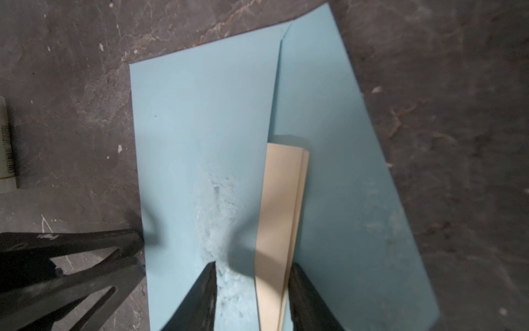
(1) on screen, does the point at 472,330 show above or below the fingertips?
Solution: below
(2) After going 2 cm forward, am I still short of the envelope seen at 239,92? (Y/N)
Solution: Y
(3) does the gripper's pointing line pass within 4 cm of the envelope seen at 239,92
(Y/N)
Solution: N
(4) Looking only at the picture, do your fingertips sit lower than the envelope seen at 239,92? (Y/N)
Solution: Y
